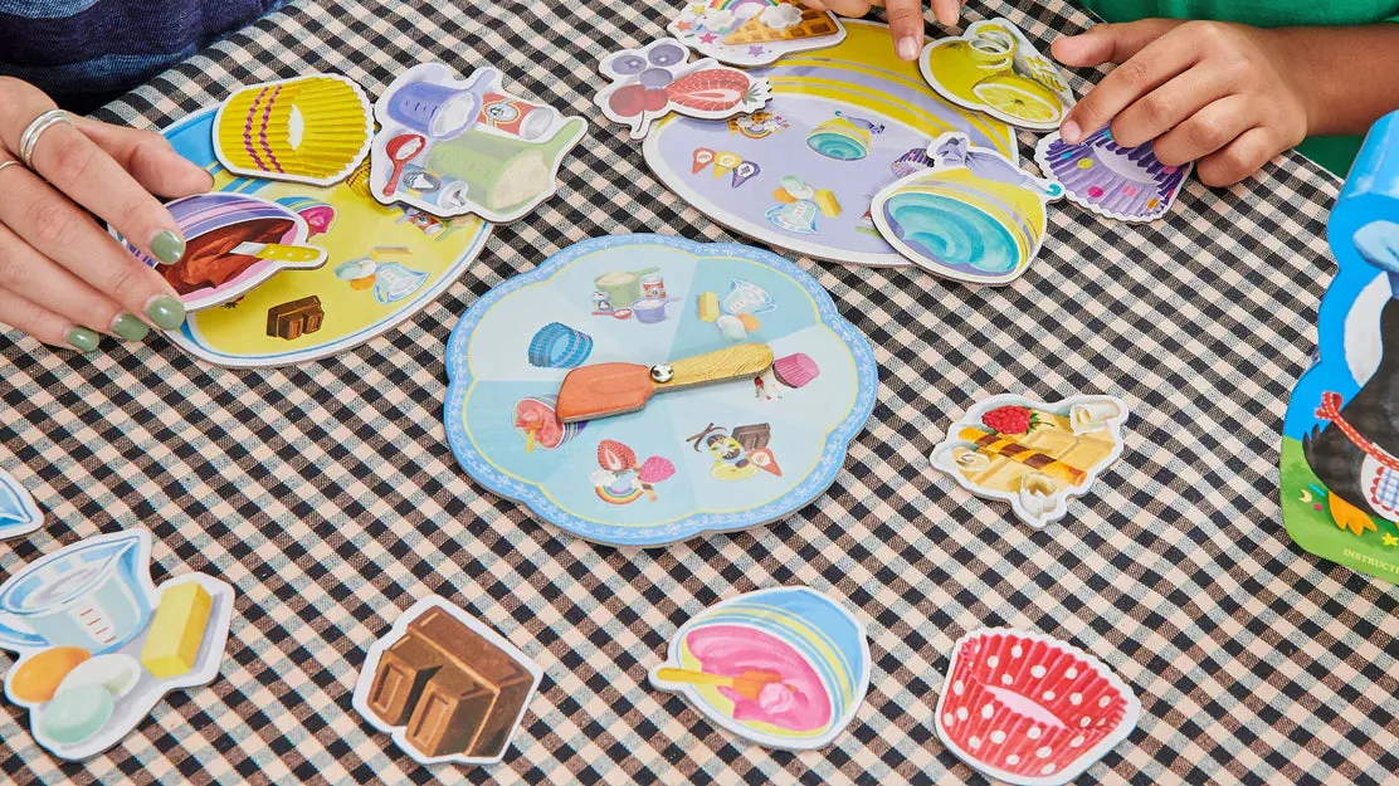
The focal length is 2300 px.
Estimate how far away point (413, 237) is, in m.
0.88
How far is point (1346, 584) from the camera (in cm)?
80.4
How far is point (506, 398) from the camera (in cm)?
82.6
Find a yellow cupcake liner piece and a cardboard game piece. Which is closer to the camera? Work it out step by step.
Yellow cupcake liner piece: pixel (295, 130), depth ≈ 90.7 cm
Cardboard game piece: pixel (676, 428), depth ≈ 82.2 cm
Depths: 82.2 < 90.7
Closer to the camera: cardboard game piece
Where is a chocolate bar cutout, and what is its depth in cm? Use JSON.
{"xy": [459, 692], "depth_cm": 75.1}
